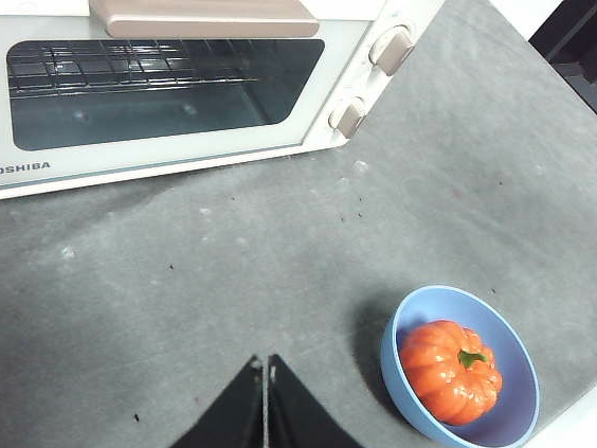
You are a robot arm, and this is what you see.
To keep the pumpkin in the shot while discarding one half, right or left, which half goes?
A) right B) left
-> B)
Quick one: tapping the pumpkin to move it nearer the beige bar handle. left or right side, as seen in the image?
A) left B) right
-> B)
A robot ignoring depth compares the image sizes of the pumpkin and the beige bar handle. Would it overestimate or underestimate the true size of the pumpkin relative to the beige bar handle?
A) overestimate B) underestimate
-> B)
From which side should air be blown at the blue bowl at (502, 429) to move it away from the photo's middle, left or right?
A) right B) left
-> B)
